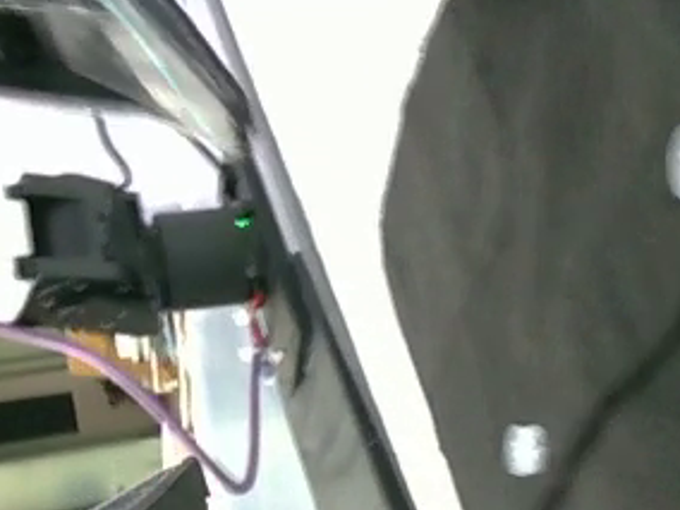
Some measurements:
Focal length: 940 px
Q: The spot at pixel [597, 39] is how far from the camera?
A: 20.4 cm.
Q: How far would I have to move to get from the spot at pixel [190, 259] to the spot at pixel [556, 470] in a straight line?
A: 38.7 cm.
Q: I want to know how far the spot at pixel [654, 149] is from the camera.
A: 18.3 cm.
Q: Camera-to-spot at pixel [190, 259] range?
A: 58.5 cm.
